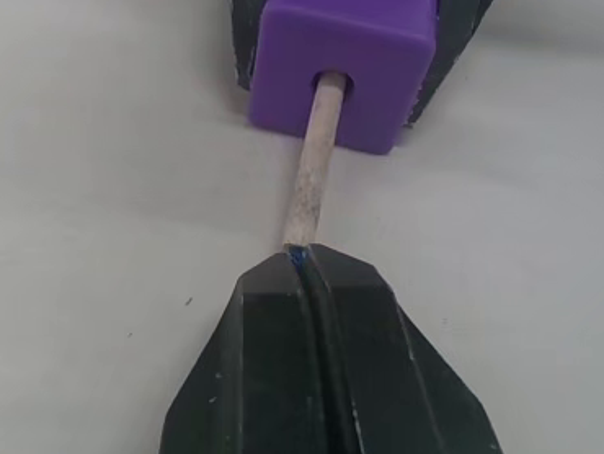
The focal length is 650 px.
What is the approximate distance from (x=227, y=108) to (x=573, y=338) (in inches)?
3.04

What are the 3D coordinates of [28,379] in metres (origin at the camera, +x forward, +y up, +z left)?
(0.093, -0.022, 0.040)

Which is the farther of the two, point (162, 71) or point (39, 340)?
point (162, 71)

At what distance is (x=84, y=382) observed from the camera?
0.09 metres

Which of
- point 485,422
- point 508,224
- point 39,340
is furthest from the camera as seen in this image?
point 508,224

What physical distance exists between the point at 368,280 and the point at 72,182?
6.2 cm

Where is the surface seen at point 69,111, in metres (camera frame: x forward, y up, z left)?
(0.126, 0.023, 0.047)

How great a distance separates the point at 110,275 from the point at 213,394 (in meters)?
0.05

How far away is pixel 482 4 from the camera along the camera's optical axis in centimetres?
12.3

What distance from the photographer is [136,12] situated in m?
0.15

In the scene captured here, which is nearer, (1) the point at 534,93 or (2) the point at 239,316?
(2) the point at 239,316

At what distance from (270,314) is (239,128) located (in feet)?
0.21

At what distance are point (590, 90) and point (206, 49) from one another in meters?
0.09

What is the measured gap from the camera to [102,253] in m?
0.11

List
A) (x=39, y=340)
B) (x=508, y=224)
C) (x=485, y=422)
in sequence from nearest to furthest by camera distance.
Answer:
(x=485, y=422) → (x=39, y=340) → (x=508, y=224)

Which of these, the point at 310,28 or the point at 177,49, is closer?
the point at 310,28

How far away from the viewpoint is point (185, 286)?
10.6 cm

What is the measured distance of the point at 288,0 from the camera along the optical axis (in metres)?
0.11

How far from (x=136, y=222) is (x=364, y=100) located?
4.7 centimetres

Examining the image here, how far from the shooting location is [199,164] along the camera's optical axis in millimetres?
123

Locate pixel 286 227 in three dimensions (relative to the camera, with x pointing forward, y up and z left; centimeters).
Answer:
(11.3, 0.0, 0.3)

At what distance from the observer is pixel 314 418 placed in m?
0.06

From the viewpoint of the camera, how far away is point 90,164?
119 mm
